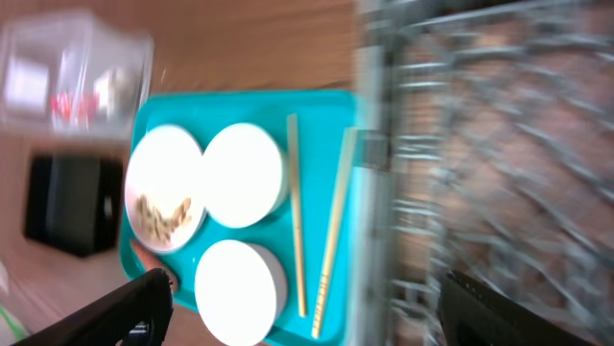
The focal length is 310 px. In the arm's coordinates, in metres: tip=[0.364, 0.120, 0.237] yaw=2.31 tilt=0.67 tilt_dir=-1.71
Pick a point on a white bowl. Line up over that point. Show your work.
White bowl: pixel (163, 177)
Spot straight below the gripper: (414, 224)
Error right in the picture ≈ -0.374 m
Error up in the picture ≈ 0.053 m
Picture right, in the arm's axes = (cos(yaw), sin(yaw)) = (cos(2.31), sin(2.31)) = (-0.674, 0.739)
Picture up, in the arm's axes = (-sin(yaw), cos(yaw)) = (-0.739, -0.674)
Move = error right · picture right + error up · picture up = -0.374 · (-0.674, 0.739) + 0.053 · (-0.739, -0.674) = (0.213, -0.312) m
Target = tip + move = (0.364, 0.120) + (0.213, -0.312) = (0.577, -0.192) m
Distance to move = √(0.213² + (-0.312)²) = 0.378 m
Lined up before the move (within 0.02 m)? 0.378 ≥ 0.02, so no
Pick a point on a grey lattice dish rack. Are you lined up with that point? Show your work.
Grey lattice dish rack: pixel (486, 81)
Spot straight below the gripper: (414, 224)
Error right in the picture ≈ 0.066 m
Error up in the picture ≈ 0.133 m
Picture right, in the arm's axes = (cos(yaw), sin(yaw)) = (cos(2.31), sin(2.31)) = (-0.674, 0.739)
Picture up, in the arm's axes = (-sin(yaw), cos(yaw)) = (-0.739, -0.674)
Move = error right · picture right + error up · picture up = 0.066 · (-0.674, 0.739) + 0.133 · (-0.739, -0.674) = (-0.143, -0.041) m
Target = tip + move = (0.364, 0.120) + (-0.143, -0.041) = (0.221, 0.079) m
Distance to move = √((-0.143)² + (-0.041)²) = 0.149 m
Lined up (within 0.02 m)? 0.149 ≥ 0.02, so no
